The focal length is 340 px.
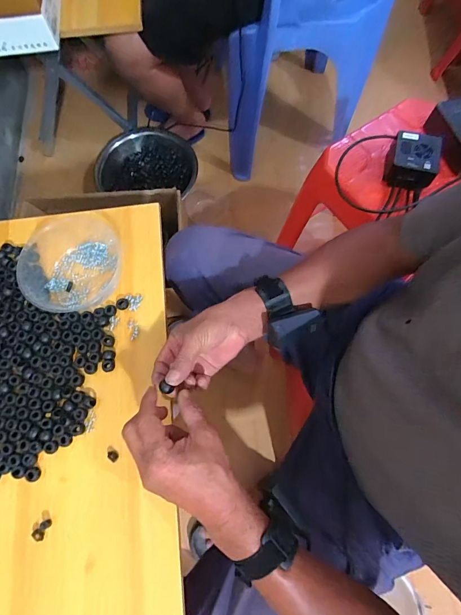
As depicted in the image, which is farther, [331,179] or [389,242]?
[331,179]

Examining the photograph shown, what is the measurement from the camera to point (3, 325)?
0.481 metres

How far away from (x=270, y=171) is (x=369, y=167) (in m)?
0.637

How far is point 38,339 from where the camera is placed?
474 mm

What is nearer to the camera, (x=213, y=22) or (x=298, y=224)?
(x=298, y=224)

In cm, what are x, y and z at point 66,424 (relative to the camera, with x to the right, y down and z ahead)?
(-21.4, 15.3, 43.9)

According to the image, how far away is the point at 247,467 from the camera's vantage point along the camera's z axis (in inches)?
33.48

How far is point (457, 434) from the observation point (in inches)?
9.77

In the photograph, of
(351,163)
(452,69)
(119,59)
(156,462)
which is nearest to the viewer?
(156,462)

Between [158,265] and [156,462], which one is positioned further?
[158,265]

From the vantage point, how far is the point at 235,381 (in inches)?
35.91

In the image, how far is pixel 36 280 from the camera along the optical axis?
0.499m

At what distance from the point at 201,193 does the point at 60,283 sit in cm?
70.1

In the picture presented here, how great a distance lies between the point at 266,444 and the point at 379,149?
0.722m

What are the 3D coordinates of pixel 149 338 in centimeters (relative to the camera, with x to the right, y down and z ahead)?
(-11.6, 4.4, 47.9)

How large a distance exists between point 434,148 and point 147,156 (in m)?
0.843

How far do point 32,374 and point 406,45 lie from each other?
5.408 ft

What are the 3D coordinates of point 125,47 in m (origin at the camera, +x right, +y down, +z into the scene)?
(-0.229, -0.570, 0.738)

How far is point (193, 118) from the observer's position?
1105mm

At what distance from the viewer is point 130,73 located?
83.9 centimetres

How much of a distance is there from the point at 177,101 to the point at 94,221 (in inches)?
24.01

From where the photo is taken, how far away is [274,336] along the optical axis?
398 mm

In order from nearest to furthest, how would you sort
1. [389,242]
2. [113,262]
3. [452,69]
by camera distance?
[389,242] → [113,262] → [452,69]
